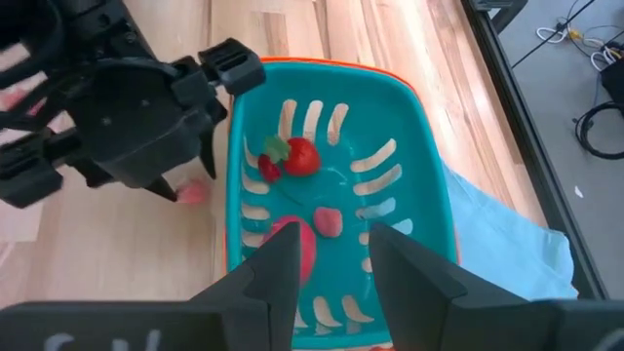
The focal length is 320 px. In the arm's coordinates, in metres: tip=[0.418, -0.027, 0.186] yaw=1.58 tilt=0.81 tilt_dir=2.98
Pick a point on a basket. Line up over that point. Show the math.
Basket: pixel (302, 93)
Going straight down, the gripper lands at: (283, 288)
Offset right in the image ≈ 0.003 m
Offset up in the image ≈ 0.156 m
Image right, in the arm's axes = (cos(yaw), sin(yaw)) = (cos(1.58), sin(1.58)) = (-0.009, 1.000)
Image up, in the arm's axes = (-sin(yaw), cos(yaw)) = (-1.000, -0.009)
Move = offset right × image right + offset up × image up = 0.003 × (-0.009, 1.000) + 0.156 × (-1.000, -0.009) = (-0.156, 0.002) m
Goal = tip + move = (0.418, -0.027) + (-0.156, 0.002) = (0.262, -0.025) m
Distance to move = √((-0.156)² + 0.002²) = 0.156 m
Lined up to begin with (within 0.02 m)? 0.156 ≥ 0.02, so no
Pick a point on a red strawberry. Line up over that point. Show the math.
Red strawberry: pixel (267, 167)
Going straight down, the gripper lands at: (283, 288)
Offset right in the image ≈ -0.022 m
Offset up in the image ≈ 0.108 m
Image right, in the arm's axes = (cos(yaw), sin(yaw)) = (cos(1.58), sin(1.58)) = (-0.009, 1.000)
Image up, in the arm's axes = (-sin(yaw), cos(yaw)) = (-1.000, -0.009)
Move = offset right × image right + offset up × image up = -0.022 × (-0.009, 1.000) + 0.108 × (-1.000, -0.009) = (-0.108, -0.023) m
Goal = tip + move = (0.418, -0.027) + (-0.108, -0.023) = (0.310, -0.050) m
Distance to move = √((-0.108)² + (-0.023)²) = 0.110 m
Lined up to begin with (within 0.02 m)? 0.110 ≥ 0.02, so no
